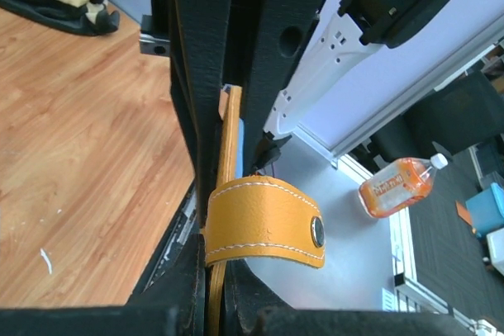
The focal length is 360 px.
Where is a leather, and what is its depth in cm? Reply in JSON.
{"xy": [262, 212], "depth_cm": 9.1}
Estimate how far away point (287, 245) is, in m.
0.090
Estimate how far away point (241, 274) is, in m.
0.102
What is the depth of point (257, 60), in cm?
12.3
